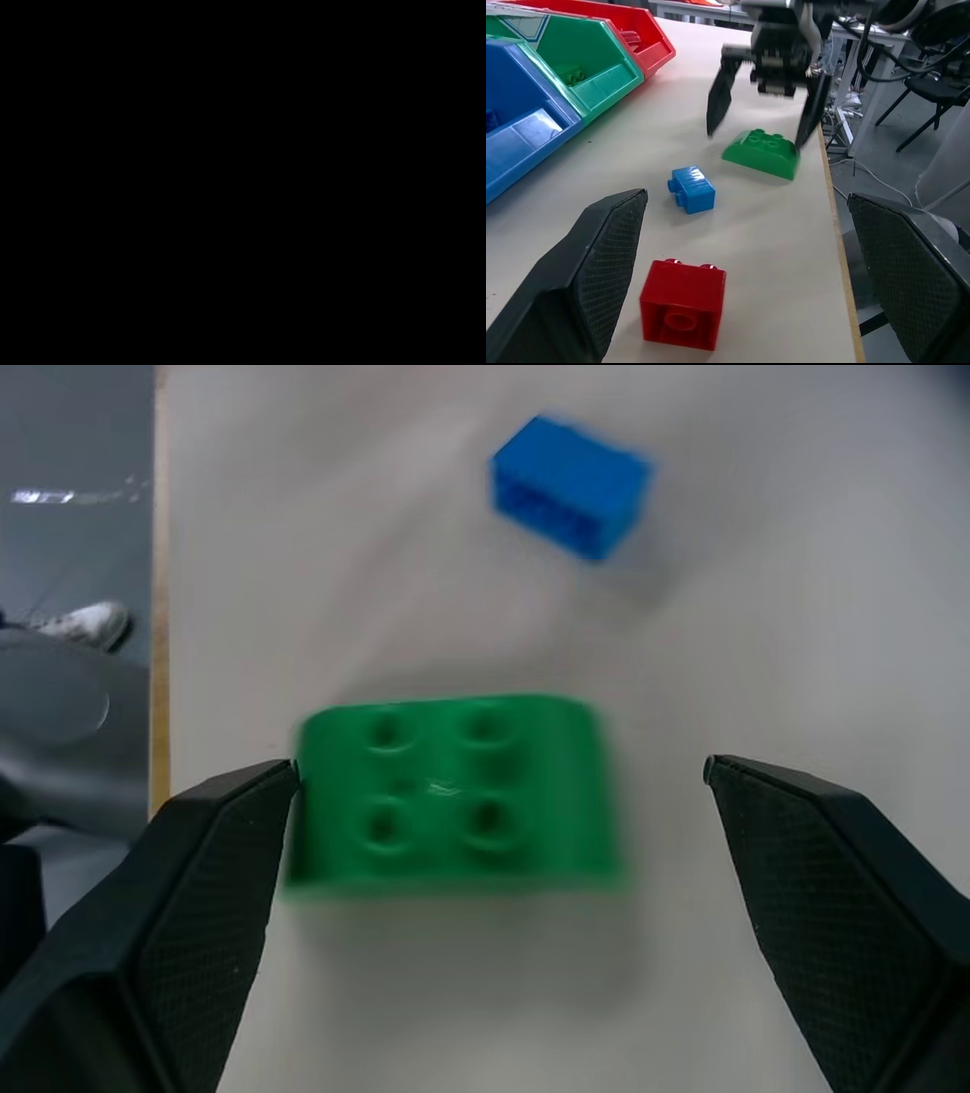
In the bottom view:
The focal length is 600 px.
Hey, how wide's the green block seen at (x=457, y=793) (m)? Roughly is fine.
0.03
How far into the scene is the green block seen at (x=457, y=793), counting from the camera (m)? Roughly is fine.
0.10
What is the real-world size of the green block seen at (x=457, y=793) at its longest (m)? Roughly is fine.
0.05
